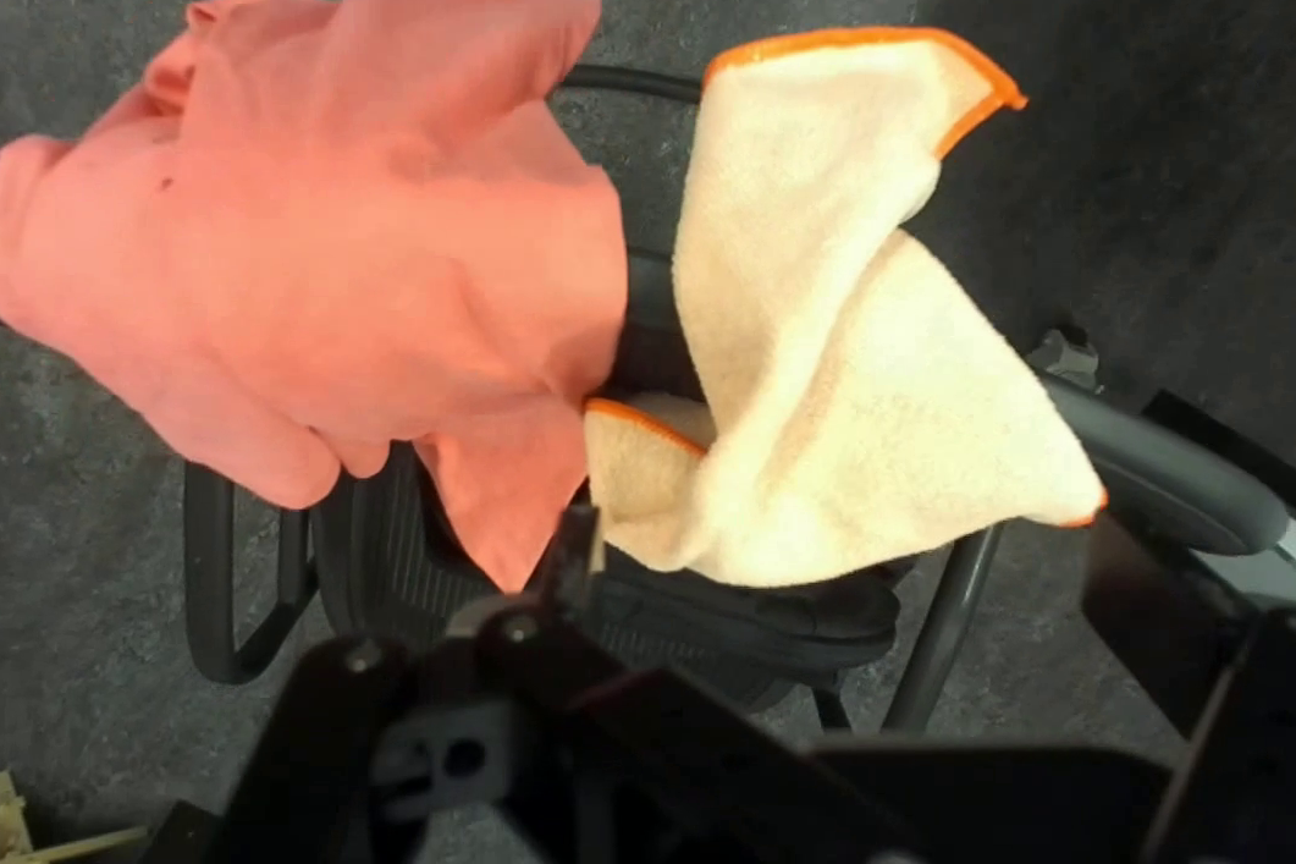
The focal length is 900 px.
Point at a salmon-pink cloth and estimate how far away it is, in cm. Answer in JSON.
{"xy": [331, 253], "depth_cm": 24.1}
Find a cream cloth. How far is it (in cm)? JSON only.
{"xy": [844, 363], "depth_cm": 26.4}
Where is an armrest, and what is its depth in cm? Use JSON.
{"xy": [1175, 462], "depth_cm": 30.5}
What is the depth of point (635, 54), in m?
1.134
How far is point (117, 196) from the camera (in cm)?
25.3
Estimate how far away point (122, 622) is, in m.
1.508
